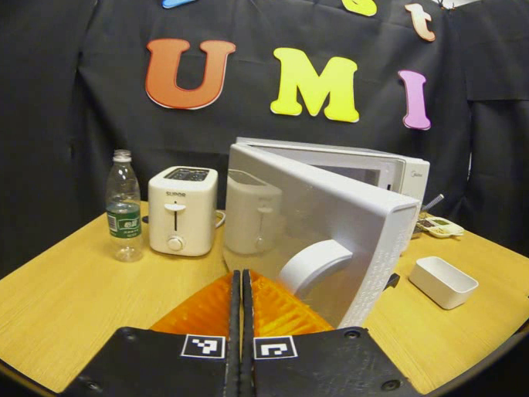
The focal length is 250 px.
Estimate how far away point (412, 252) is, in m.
0.461
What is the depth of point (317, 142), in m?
0.832
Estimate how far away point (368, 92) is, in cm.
82.6
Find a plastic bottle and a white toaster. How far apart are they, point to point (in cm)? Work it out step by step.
Plastic bottle: at (122, 181), depth ≈ 35.4 cm
White toaster: at (184, 184), depth ≈ 41.3 cm
Offset across the image ≈ 8.9 cm
Depth offset = 41.3 − 35.4 = 5.9 cm
Straight-line distance = √(offset across the image² + depth offset²) = √(8.9² + 5.9²) = 10.7 cm
